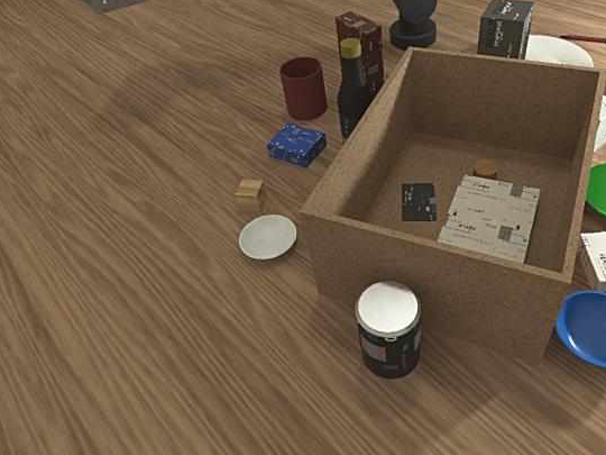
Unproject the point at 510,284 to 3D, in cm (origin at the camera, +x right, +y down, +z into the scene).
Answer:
(21.7, 6.0, 50.9)

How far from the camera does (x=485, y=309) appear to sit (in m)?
0.559

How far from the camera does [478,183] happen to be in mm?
769

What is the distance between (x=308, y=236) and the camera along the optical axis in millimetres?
620

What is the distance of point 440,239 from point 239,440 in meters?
0.375

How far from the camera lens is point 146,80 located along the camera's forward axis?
121.1 centimetres

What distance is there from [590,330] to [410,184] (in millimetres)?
350

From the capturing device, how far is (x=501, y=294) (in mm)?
528

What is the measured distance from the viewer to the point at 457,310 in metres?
0.587

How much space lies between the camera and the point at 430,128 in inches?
35.32

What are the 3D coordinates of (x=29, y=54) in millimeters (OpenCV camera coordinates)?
(-754, -479, 1406)

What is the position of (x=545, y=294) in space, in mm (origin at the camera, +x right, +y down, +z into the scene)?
(248, 69, 495)

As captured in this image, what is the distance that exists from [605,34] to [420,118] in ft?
1.752

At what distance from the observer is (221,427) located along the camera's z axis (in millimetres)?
609

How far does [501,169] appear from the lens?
32.21 inches
